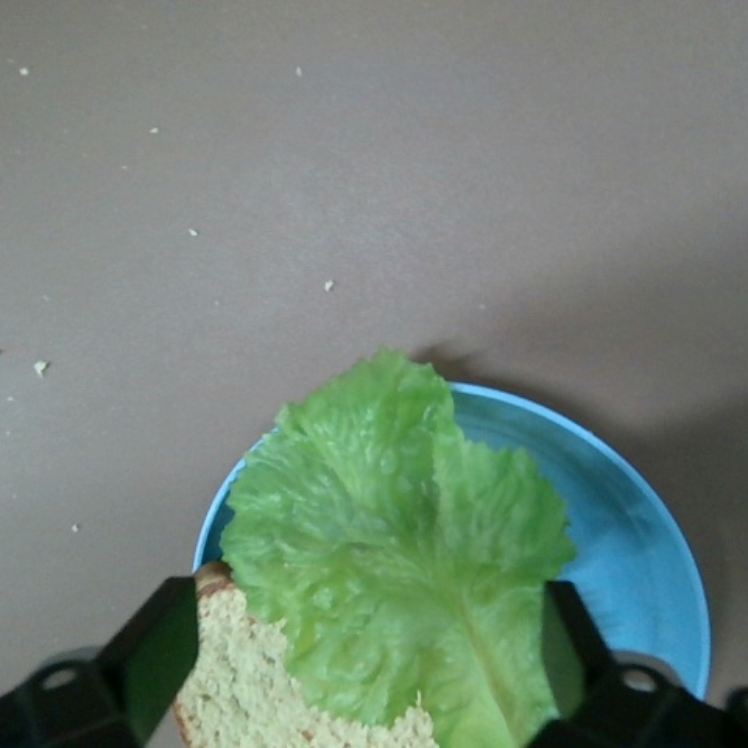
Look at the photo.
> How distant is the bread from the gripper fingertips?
Approx. 7.8cm
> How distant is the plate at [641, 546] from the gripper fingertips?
Approx. 10.9cm
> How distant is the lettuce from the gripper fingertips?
Approx. 1.5cm
